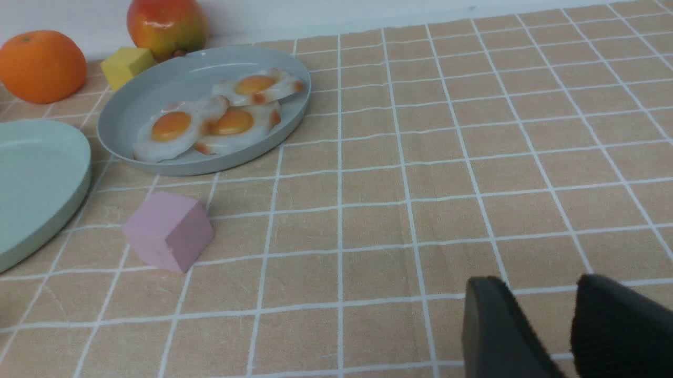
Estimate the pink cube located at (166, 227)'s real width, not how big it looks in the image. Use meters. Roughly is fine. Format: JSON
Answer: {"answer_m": 0.05}
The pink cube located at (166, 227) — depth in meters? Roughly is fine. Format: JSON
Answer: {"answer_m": 0.28}
